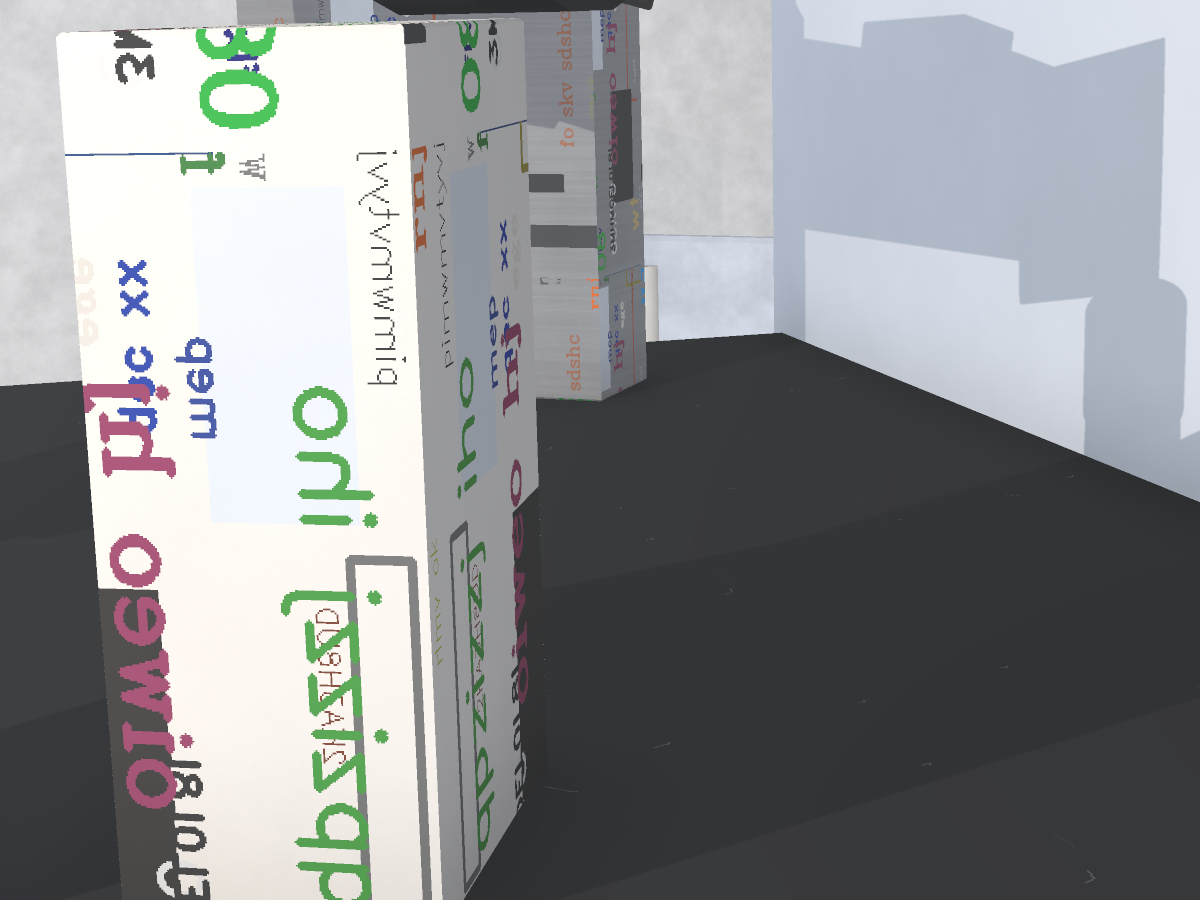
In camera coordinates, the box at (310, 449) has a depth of 38.2 cm.
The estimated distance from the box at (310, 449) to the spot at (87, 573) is 30.3 cm.
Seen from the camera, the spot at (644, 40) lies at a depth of 389.1 cm.
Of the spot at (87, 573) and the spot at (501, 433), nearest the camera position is the spot at (501, 433).
